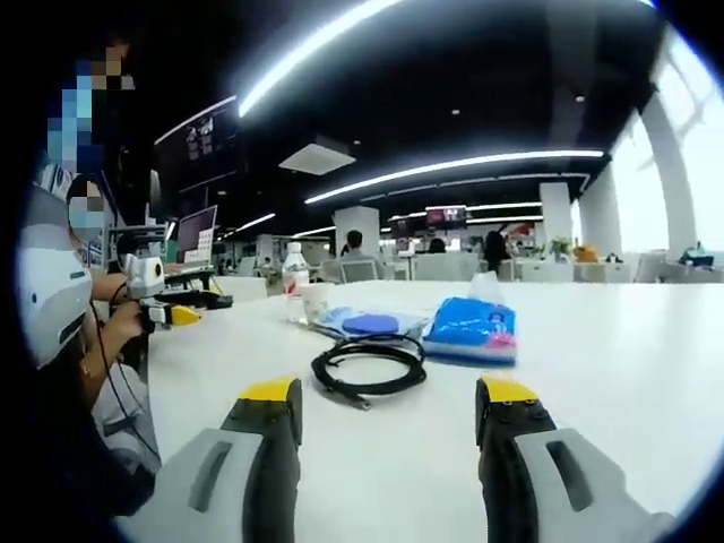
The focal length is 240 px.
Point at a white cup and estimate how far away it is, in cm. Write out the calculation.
Location: (315, 294)
Endpoints: (313, 284), (321, 313)
Size in the image = √((321 − 313)² + (313 − 284)²) = 30 px
Real size ≈ 6.2 cm
Distance from the camera = focal length × real size / size in the image = 240 × 6.2 / 30 = 49.6 cm
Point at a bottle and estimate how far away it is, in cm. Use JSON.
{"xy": [295, 270], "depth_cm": 50.7}
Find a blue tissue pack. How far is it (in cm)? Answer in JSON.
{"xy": [471, 330], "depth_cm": 27.8}
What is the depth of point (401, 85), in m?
2.251
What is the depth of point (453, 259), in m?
1.698
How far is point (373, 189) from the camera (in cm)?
520.2
